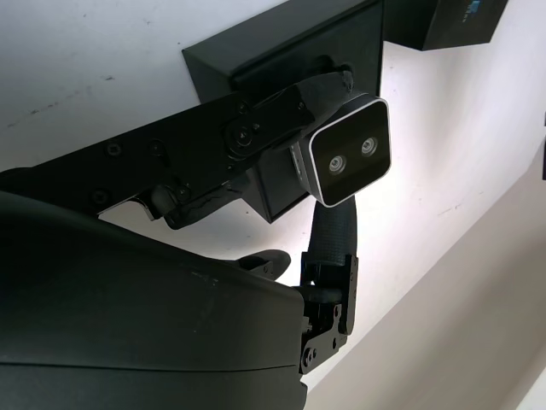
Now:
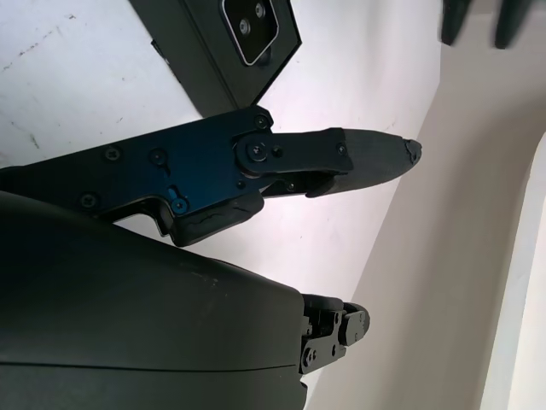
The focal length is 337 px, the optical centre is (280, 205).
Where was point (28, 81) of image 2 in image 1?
[33, 141]
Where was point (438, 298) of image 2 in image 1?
[432, 397]
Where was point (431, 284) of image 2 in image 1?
[429, 379]
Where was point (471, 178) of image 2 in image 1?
[521, 284]
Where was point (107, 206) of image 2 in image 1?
on the gripper
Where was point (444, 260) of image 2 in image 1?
[455, 359]
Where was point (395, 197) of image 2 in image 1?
[429, 274]
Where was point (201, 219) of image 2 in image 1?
on the gripper
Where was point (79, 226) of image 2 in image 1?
on the gripper
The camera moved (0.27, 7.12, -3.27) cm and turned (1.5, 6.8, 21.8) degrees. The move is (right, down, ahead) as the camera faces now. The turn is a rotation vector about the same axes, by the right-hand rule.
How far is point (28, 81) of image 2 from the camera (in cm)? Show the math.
In image 1: (33, 141)
Lens distortion: small
With the camera's turn undone = (33, 141) rotated by (-1.5, -6.8, -21.8) degrees = (-39, 258)
Shift in y = 258 - 81 = 177 px
Pixels from centre = 258 - 205 = 53 px
Depth = (focal length × move down - pixels from centre × move ahead) / shift = (337 × 7.12 - 53 × (-3.27)) / 177 = (2399.44 - (-173.31)) / 177 = 2572.75 / 177 = 14.5 cm
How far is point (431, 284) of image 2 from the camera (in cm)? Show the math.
In image 1: (429, 379)
Lens distortion: small
With the camera's turn undone = (429, 379) rotated by (-1.5, -6.8, -21.8) degrees = (438, 322)
Shift in y = 322 - 284 = 38 px
Pixels from centre = 322 - 205 = 117 px
Depth = (focal length × move down - pixels from centre × move ahead) / shift = (337 × 7.12 - 117 × (-3.27)) / 38 = (2399.44 - (-382.59)) / 38 = 2782.03 / 38 = 73.2 cm
